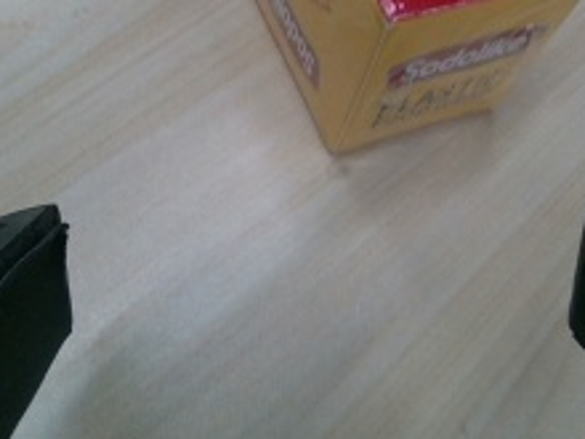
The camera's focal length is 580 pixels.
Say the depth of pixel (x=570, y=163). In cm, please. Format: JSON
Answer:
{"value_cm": 16.4}
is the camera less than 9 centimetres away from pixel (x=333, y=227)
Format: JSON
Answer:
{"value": false}
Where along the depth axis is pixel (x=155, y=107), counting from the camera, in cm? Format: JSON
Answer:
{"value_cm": 14.7}
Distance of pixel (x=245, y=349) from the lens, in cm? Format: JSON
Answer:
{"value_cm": 12.7}
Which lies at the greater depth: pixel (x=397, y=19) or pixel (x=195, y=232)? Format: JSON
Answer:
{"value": "pixel (x=195, y=232)"}
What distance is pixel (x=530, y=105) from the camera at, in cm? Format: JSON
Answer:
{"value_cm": 17.0}
